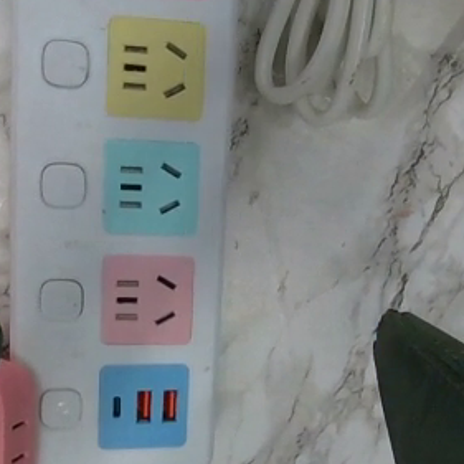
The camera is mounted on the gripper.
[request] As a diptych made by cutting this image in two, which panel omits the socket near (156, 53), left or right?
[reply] Right
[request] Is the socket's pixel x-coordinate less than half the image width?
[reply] Yes
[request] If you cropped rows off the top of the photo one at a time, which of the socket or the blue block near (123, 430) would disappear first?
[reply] The socket
